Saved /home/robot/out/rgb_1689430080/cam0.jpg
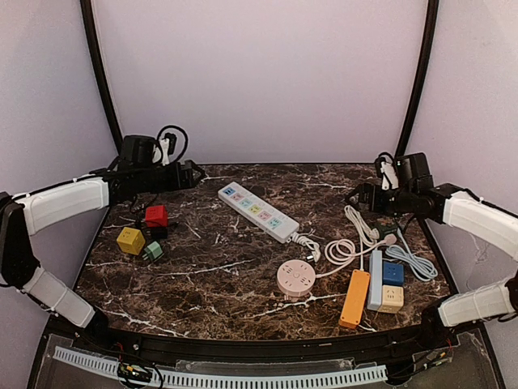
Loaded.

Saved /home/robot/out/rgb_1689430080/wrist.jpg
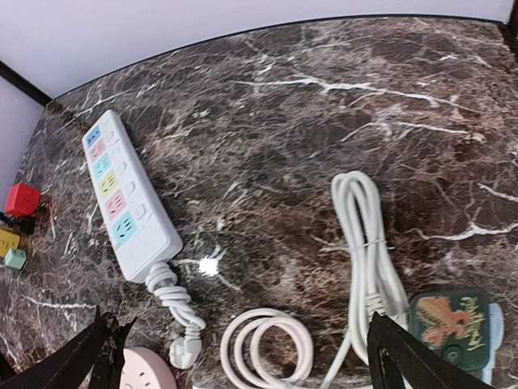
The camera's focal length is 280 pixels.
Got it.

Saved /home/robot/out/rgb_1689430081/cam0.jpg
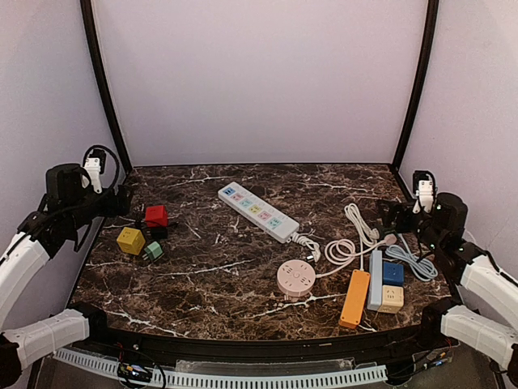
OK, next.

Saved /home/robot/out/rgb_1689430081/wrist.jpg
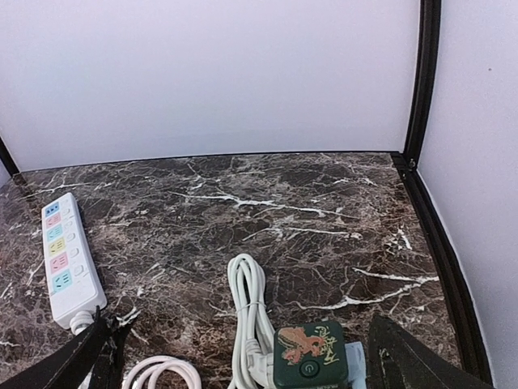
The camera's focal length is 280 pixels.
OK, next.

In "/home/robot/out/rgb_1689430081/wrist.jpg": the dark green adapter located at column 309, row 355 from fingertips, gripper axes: 4.3 cm to the right / 10.1 cm down / 5.2 cm forward
